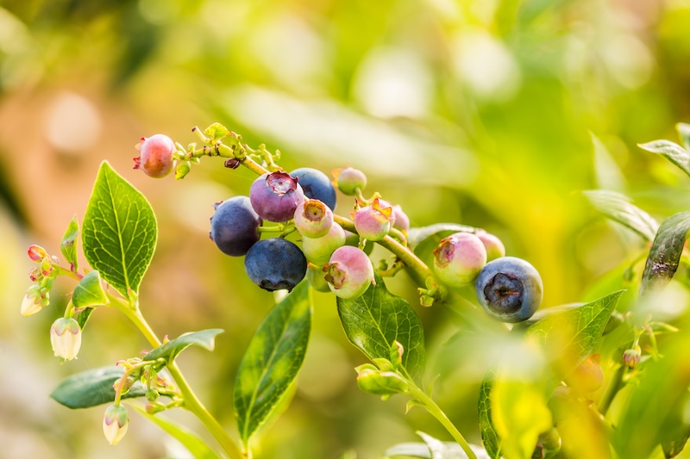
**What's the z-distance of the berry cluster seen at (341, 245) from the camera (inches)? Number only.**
8.9

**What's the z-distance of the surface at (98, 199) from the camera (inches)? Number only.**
9.3

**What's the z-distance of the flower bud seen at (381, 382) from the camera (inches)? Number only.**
8.6

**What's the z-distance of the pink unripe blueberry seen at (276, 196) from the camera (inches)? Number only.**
8.7

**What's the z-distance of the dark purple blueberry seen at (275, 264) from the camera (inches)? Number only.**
8.9

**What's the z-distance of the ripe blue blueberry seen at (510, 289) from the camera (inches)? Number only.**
8.9

